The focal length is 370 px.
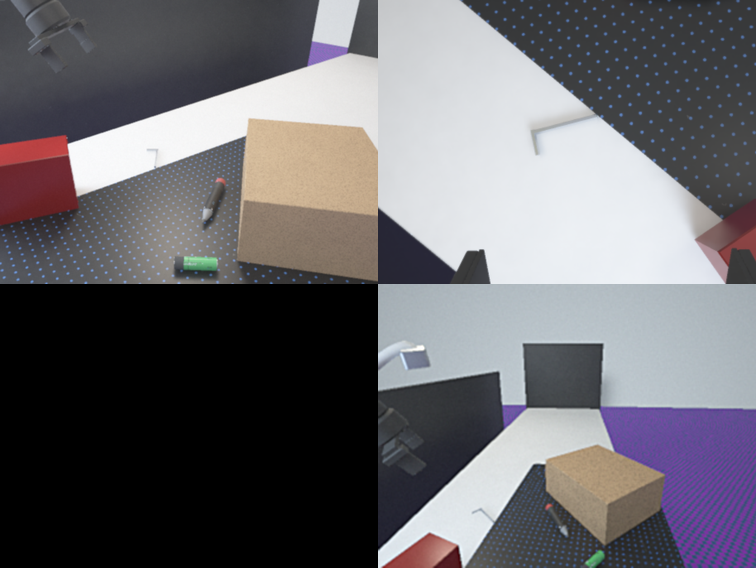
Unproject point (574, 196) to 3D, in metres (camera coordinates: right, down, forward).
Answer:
(0.007, 0.048, 0.329)

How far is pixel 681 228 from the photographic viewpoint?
0.308 metres

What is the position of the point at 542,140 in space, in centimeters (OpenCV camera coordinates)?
(-2.2, -0.1, 34.4)

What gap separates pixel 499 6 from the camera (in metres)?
0.374

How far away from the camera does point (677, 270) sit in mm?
302

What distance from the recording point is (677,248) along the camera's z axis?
0.306m

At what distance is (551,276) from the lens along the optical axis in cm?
32.1

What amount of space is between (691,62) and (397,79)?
0.280m

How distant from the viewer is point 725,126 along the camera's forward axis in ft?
1.031

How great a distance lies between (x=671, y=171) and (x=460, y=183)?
0.626 ft

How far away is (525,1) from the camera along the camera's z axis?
1.213ft

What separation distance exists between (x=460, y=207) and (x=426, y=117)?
3.63 inches

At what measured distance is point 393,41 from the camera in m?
0.390

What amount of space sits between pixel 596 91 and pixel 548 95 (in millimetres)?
45

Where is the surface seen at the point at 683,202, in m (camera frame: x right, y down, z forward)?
(0.100, 0.052, 0.311)

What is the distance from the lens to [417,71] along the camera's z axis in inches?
14.93
